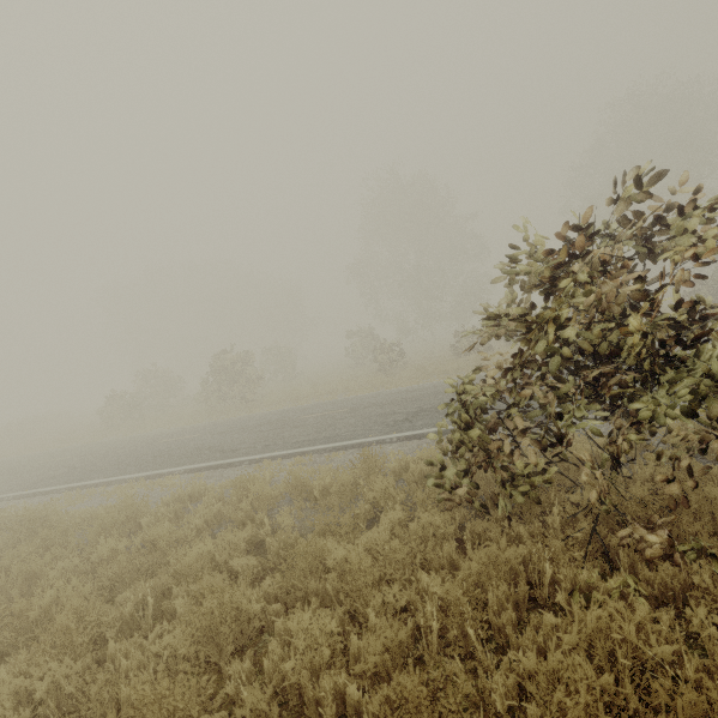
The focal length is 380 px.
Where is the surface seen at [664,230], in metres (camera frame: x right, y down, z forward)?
(3.00, -1.26, 3.70)

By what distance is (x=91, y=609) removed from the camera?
164 inches

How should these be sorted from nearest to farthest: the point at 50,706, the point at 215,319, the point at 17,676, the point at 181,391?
the point at 50,706, the point at 17,676, the point at 181,391, the point at 215,319

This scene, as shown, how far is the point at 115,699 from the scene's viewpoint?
3.33m

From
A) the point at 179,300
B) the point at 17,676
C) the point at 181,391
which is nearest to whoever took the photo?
the point at 17,676

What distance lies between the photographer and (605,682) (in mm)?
2213

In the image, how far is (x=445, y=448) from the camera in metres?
4.67

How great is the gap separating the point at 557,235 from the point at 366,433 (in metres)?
7.24

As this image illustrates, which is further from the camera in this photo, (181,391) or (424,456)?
(181,391)

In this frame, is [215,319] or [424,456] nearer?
[424,456]

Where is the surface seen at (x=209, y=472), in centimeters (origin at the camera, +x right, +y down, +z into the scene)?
(-384, 293, 991)

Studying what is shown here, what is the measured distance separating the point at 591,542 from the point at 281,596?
11.3 feet

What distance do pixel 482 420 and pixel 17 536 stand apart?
8.77 meters

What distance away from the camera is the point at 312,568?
14.7ft

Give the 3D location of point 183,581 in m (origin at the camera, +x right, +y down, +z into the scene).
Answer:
(-2.13, 2.72, 4.69)

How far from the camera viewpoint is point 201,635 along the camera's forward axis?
364 cm

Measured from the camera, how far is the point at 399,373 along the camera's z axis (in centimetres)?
2192

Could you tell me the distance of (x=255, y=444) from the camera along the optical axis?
11.2 metres

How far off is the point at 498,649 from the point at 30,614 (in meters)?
5.04

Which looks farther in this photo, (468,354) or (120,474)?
(468,354)
